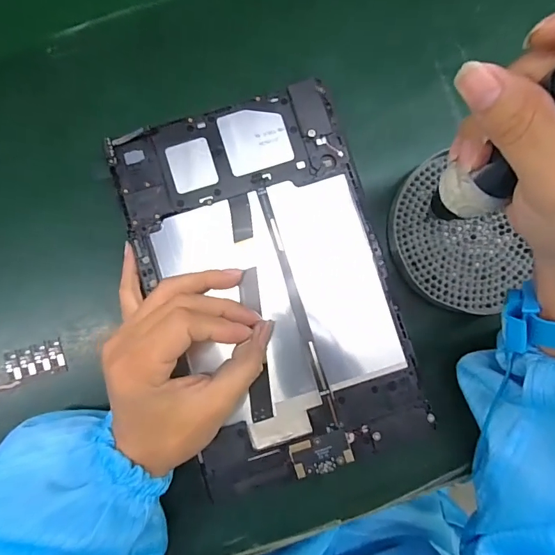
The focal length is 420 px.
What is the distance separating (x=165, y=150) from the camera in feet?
0.903

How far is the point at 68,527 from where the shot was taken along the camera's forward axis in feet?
0.716

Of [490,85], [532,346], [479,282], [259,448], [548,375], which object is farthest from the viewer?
[479,282]

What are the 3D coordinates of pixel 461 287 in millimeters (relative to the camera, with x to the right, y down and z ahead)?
(128, 7, 291)

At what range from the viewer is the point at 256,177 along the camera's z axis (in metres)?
0.274

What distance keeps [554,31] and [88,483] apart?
29.7cm

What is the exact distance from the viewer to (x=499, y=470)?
249 mm

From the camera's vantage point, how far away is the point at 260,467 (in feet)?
0.862

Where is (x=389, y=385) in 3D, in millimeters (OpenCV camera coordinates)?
(70, 68, 264)

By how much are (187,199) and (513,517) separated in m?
0.280

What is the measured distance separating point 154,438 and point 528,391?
0.196m

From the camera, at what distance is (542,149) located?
15.4cm

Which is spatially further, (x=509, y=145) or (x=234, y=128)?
(x=234, y=128)

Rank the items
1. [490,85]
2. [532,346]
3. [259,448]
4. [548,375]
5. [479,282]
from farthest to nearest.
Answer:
[479,282] > [259,448] > [532,346] > [548,375] > [490,85]

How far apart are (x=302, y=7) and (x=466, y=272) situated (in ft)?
0.741

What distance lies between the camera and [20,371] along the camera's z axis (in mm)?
287

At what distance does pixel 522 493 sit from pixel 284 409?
0.145 meters

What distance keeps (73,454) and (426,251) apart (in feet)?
0.842

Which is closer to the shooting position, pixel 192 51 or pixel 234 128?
pixel 234 128

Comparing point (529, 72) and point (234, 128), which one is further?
point (234, 128)

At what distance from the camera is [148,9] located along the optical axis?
0.300 meters

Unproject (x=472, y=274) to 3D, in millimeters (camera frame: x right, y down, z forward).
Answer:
(135, -2, 292)

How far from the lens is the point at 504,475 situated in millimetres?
247
